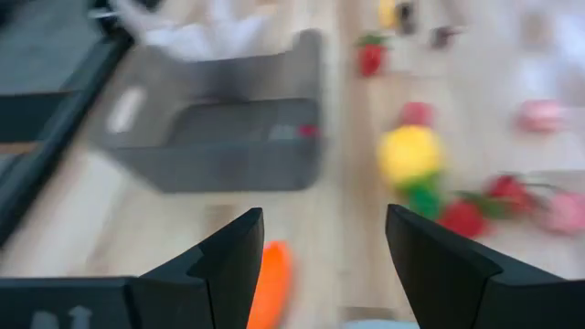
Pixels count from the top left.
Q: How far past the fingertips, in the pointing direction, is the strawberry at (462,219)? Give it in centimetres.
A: 9.9 centimetres
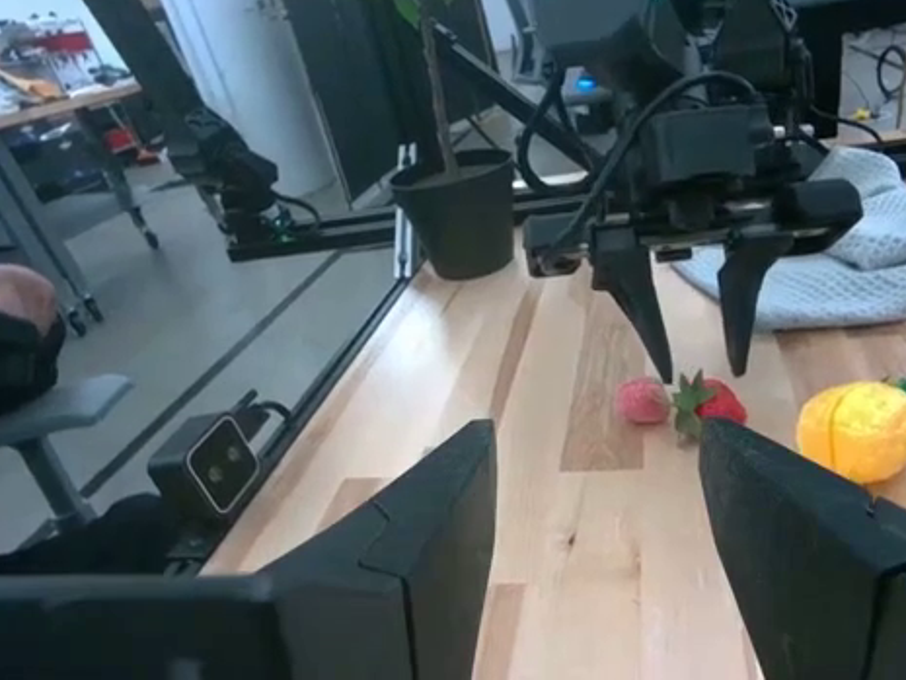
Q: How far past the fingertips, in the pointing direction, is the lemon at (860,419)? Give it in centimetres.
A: 15.7 centimetres
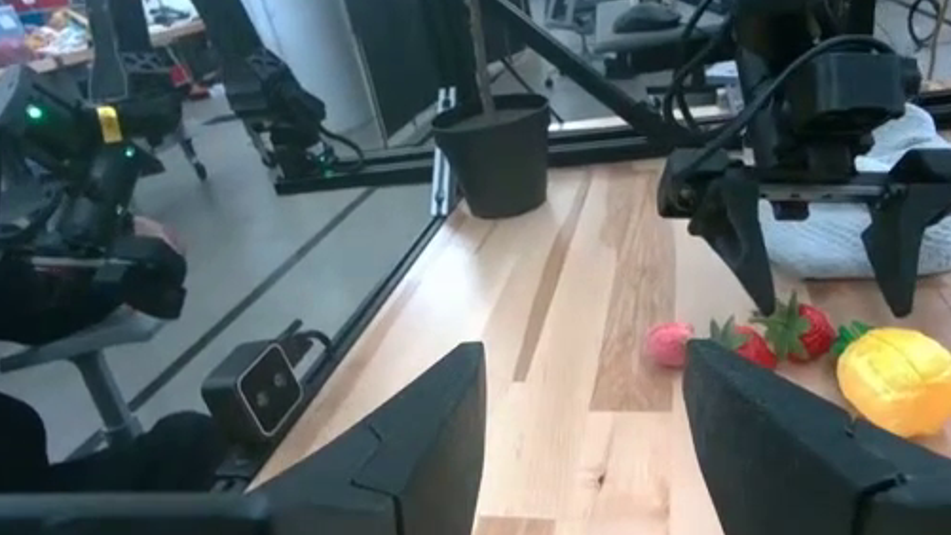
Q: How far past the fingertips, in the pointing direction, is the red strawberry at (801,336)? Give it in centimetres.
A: 20.8 centimetres
